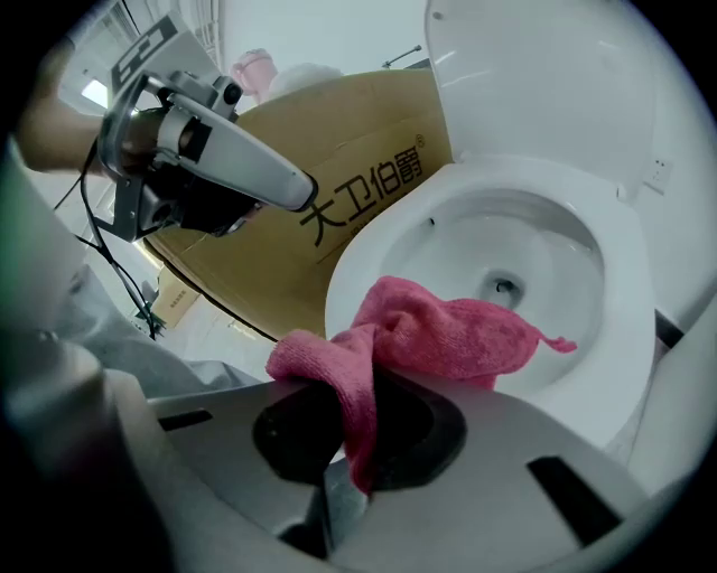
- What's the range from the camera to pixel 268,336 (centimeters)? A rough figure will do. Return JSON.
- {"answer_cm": 38}
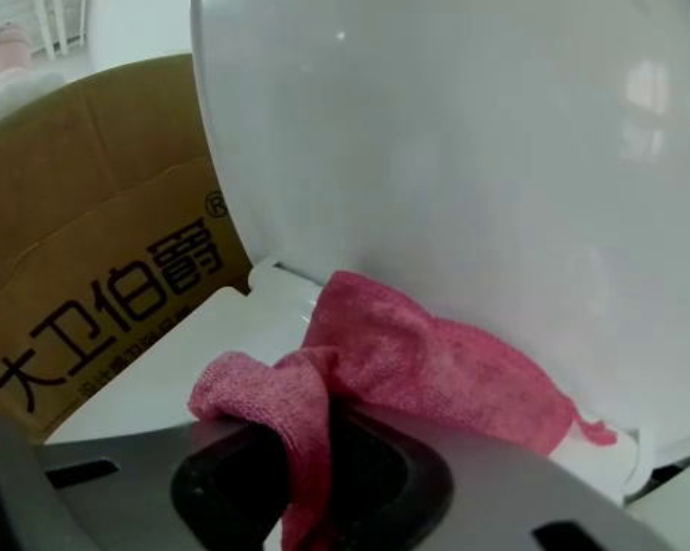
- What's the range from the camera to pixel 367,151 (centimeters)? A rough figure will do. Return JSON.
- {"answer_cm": 10}
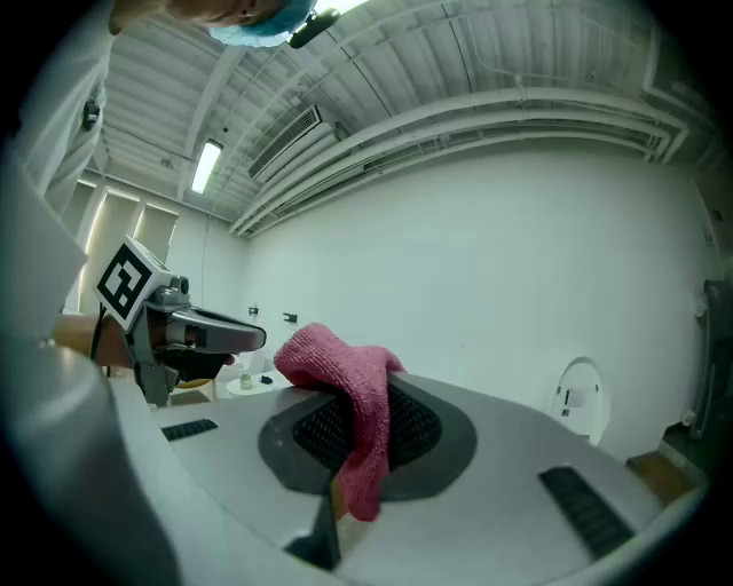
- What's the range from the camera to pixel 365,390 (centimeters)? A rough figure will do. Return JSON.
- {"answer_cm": 8}
